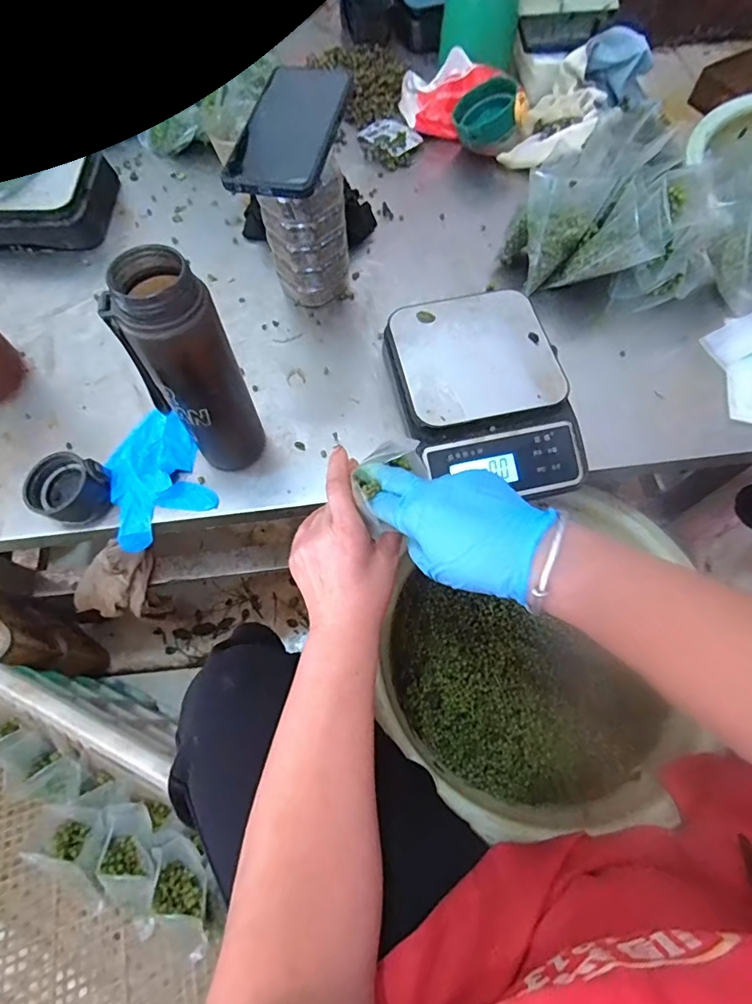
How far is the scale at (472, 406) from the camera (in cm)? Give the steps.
Opposite edges: (477, 293), (525, 497)
Physical size across the line of sight ≈ 20.2 cm
Apparent size = √((525 − 477)² + (497 − 293)²) = 210 px
Focal length ≈ 490 px
Distance from the camera = focal length × physical size ÷ apparent size = 490 × 20.2 ÷ 210 = 47.1 cm
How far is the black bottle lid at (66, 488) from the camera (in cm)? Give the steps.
Opposite edges: (22, 490), (110, 489)
Physical size across the line of sight ≈ 8.0 cm
Apparent size = √((110 − 22)² + (490 − 489)²) = 88 px
Distance from the camera = focal length × physical size ÷ apparent size = 490 × 8.0 ÷ 88 = 44.5 cm
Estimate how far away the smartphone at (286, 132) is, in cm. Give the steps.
Opposite edges: (312, 67), (262, 195)
Physical size across the line of sight ≈ 11.8 cm
Apparent size = √((312 − 262)² + (195 − 67)²) = 137 px
Distance from the camera = focal length × physical size ÷ apparent size = 490 × 11.8 ÷ 137 = 42.2 cm
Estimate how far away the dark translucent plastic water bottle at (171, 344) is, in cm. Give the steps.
Opposite edges: (123, 252), (253, 465)
Physical size across the line of sight ≈ 20.2 cm
Apparent size = √((253 − 123)² + (465 − 252)²) = 250 px
Distance from the camera = focal length × physical size ÷ apparent size = 490 × 20.2 ÷ 250 = 39.6 cm
